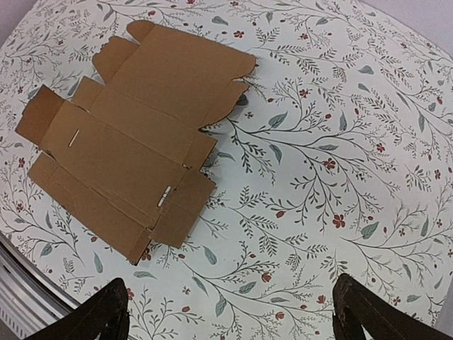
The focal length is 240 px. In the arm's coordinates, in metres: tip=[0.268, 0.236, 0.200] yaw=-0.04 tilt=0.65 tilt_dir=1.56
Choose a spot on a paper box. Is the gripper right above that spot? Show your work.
Paper box: at (126, 150)
Where the gripper would land: (233, 247)
Error right in the picture ≈ -0.142 m
Error up in the picture ≈ 0.125 m
Picture right, in the arm's axes = (cos(yaw), sin(yaw)) = (cos(-0.04), sin(-0.04)) = (0.999, -0.040)
Picture up, in the arm's axes = (-sin(yaw), cos(yaw)) = (0.040, 0.999)
Move = error right × picture right + error up × picture up = -0.142 × (0.999, -0.040) + 0.125 × (0.040, 0.999) = (-0.137, 0.131) m
Goal = tip + move = (0.268, 0.236) + (-0.137, 0.131) = (0.131, 0.367) m
Distance to move = √((-0.137)² + 0.131²) = 0.190 m
Lined up (within 0.02 m)? 0.190 ≥ 0.02, so no
